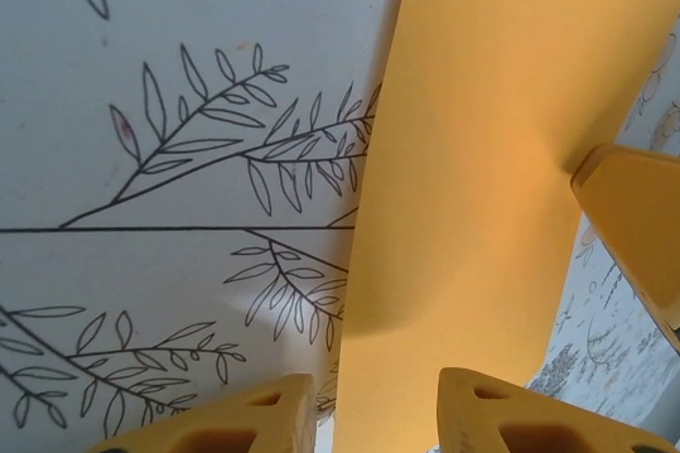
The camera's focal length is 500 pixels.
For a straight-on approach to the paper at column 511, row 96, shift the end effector 27 millimeters to the right and 49 millimeters up.
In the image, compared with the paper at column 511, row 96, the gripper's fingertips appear lower.
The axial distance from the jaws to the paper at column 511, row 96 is 32 millimeters.
